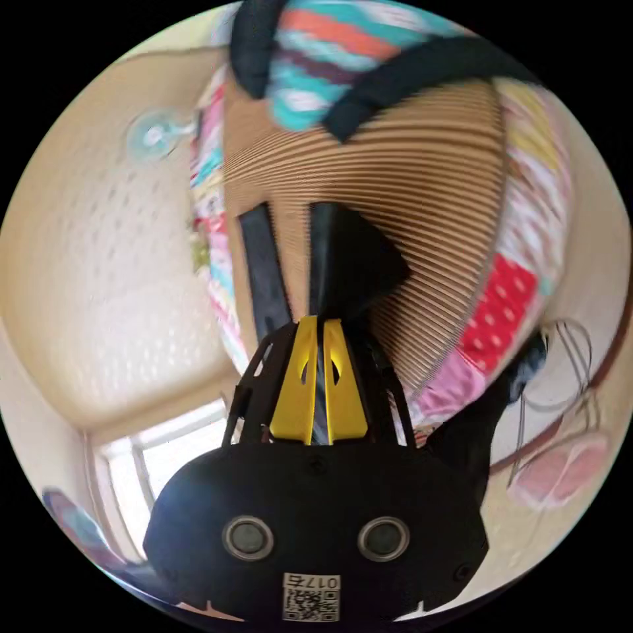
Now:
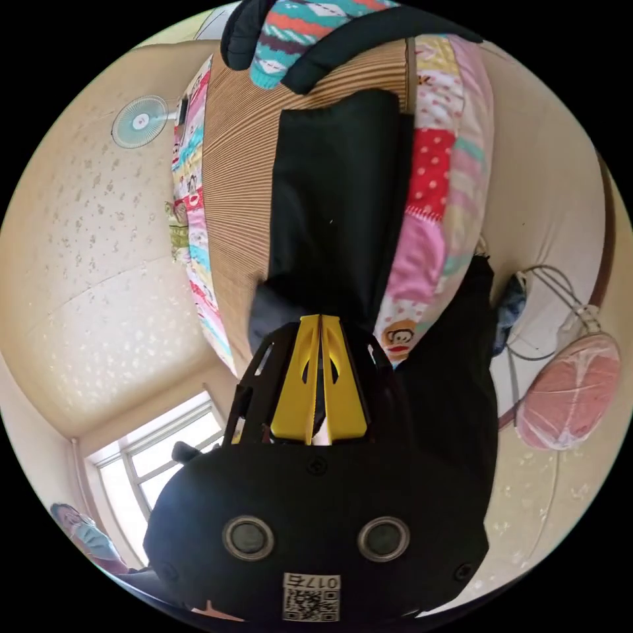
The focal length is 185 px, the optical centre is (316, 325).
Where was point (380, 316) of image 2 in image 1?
hidden
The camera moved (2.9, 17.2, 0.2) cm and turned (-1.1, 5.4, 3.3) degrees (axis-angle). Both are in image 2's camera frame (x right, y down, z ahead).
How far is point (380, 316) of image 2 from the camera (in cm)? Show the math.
In image 1: hidden, so can't triangulate
Estimated depth ≈ 28.9 cm
